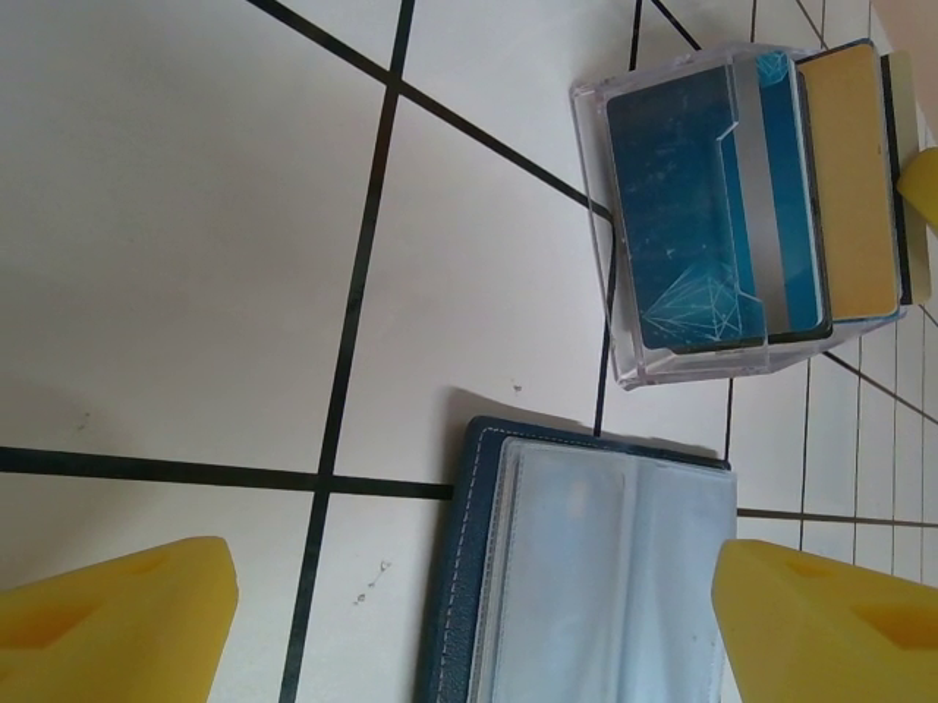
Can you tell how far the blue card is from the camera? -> 190 millimetres
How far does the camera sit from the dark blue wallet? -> 148 millimetres
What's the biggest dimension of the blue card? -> 87 millimetres
